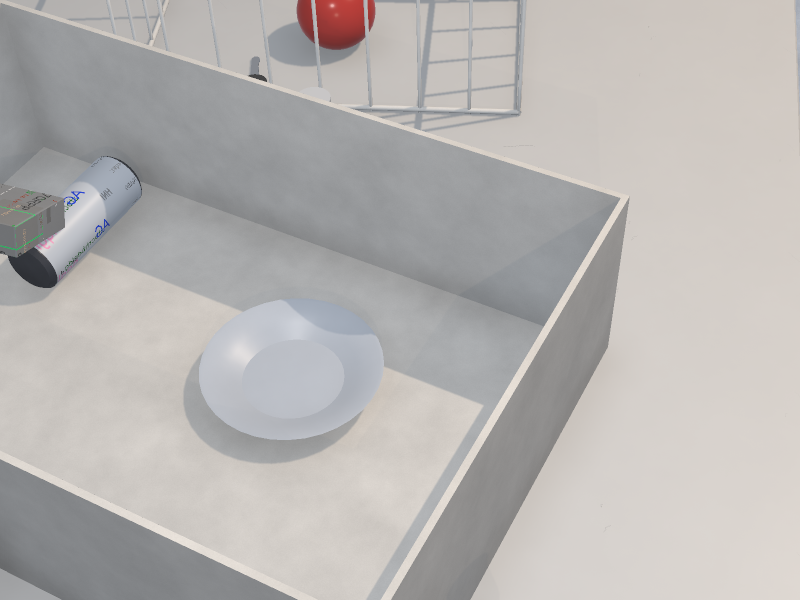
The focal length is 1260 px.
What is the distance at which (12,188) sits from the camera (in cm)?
109.2

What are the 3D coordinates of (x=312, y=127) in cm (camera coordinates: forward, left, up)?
(104.0, 7.2, 14.3)

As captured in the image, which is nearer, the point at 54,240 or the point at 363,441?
the point at 363,441

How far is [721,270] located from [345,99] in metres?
0.426

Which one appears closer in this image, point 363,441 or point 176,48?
point 363,441

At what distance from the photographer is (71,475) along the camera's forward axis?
3.196 ft

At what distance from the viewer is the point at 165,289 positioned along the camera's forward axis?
3.639ft

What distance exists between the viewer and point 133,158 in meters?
1.189

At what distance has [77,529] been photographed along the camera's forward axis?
797 millimetres

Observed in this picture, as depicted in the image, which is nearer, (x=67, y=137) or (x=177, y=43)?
(x=67, y=137)

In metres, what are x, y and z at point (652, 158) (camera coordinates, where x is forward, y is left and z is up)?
(1.218, -0.245, 0.137)

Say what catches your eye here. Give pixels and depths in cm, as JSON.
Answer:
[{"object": "plate", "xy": [291, 369], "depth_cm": 103.7}]

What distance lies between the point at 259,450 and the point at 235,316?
0.130m

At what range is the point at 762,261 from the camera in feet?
3.670

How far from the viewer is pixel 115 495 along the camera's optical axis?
0.960 meters

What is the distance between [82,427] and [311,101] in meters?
0.321

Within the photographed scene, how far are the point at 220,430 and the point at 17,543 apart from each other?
0.191m

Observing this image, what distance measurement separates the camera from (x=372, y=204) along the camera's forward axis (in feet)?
3.506
